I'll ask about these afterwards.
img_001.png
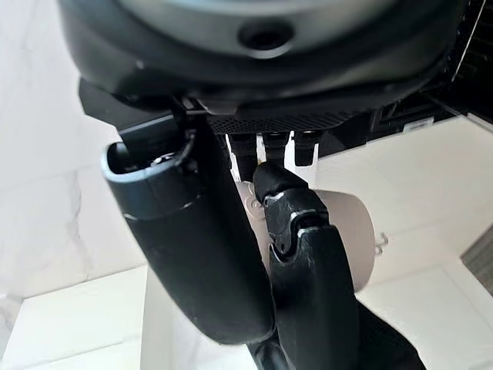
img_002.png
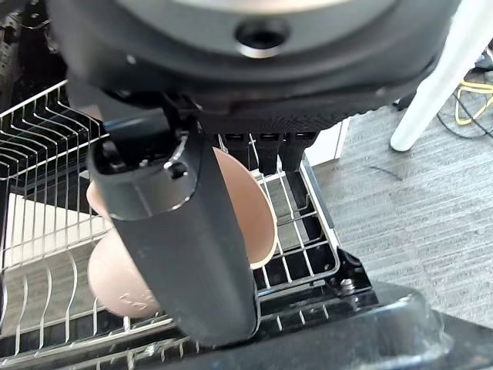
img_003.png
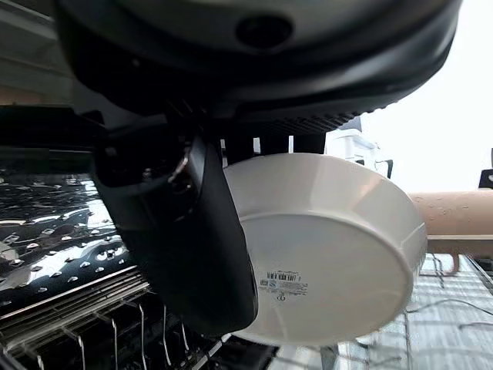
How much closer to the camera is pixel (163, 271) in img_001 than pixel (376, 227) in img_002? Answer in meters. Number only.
0.564
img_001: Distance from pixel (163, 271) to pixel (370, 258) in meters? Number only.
0.135
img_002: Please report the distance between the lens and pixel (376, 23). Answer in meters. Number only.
0.040
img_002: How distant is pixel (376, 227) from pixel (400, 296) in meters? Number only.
0.571
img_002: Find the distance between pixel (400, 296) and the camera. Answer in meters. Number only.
0.130
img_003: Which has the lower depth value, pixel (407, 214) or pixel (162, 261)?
pixel (162, 261)
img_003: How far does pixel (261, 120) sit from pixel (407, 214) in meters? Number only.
0.090
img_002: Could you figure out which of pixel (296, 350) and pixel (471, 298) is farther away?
pixel (471, 298)
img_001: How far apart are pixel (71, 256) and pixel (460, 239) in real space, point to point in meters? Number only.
1.421
